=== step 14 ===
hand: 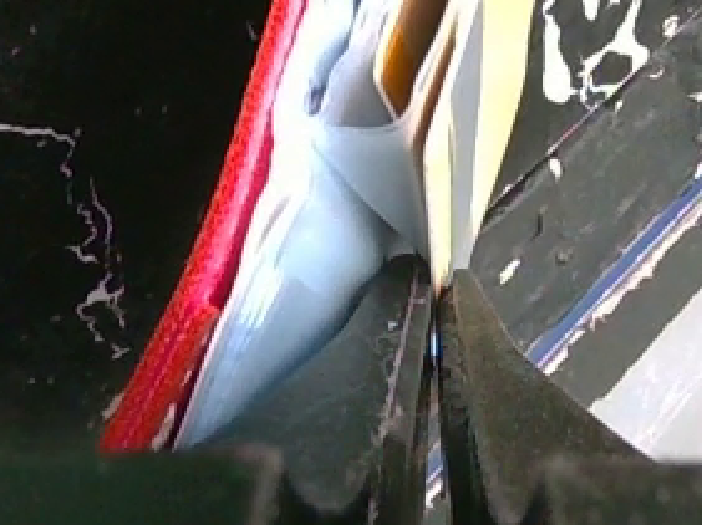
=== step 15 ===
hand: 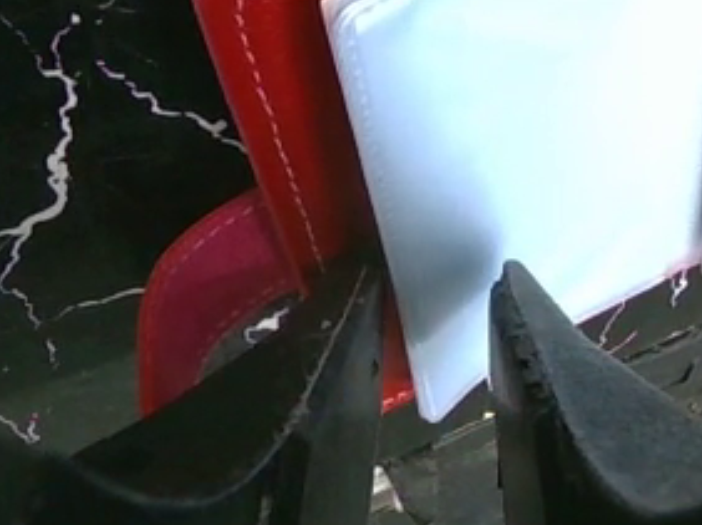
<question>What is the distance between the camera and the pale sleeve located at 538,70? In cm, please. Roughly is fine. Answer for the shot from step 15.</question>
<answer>12</answer>
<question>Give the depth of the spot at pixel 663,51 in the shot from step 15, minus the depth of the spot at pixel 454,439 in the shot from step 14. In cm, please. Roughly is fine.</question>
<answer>5</answer>
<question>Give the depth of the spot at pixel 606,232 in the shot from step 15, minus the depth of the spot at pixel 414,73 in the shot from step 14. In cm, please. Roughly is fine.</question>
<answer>4</answer>
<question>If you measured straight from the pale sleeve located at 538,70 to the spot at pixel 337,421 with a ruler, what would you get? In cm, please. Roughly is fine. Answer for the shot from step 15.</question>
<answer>5</answer>
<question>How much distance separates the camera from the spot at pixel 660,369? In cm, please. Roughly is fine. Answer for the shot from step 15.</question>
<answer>23</answer>
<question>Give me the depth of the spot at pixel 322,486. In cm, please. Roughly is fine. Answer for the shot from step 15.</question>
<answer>9</answer>
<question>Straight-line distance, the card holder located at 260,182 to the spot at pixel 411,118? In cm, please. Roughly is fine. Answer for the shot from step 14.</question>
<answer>2</answer>
